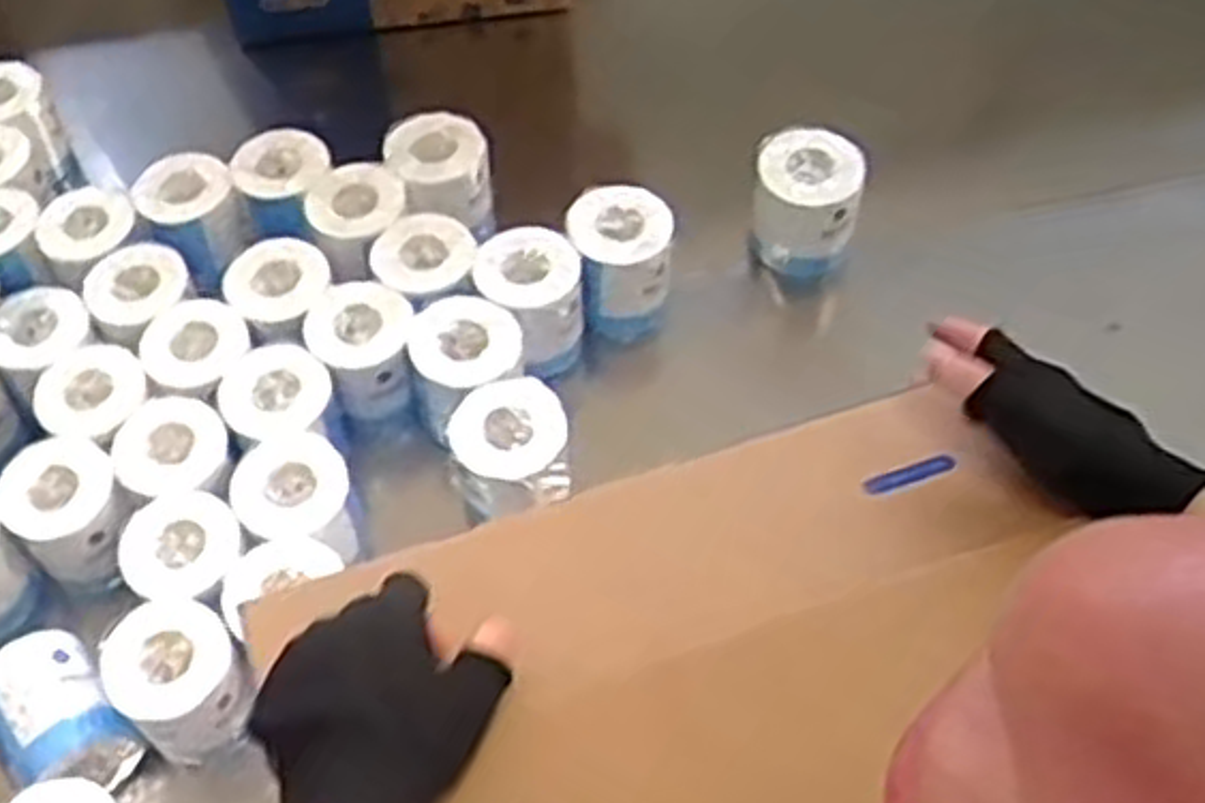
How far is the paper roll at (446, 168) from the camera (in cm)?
126.6
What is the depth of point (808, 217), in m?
1.203
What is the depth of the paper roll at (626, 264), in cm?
120.5
